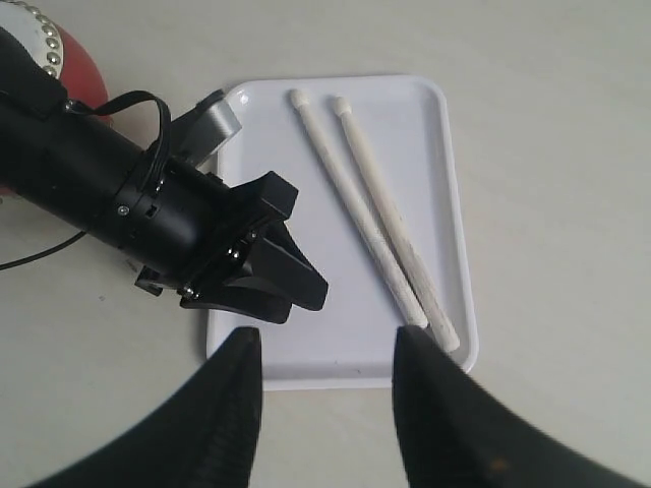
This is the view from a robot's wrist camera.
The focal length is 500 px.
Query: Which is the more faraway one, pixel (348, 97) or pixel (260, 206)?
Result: pixel (348, 97)
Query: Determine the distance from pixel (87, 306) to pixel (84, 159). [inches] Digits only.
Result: 7.4
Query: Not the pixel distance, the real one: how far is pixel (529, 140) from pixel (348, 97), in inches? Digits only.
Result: 6.3
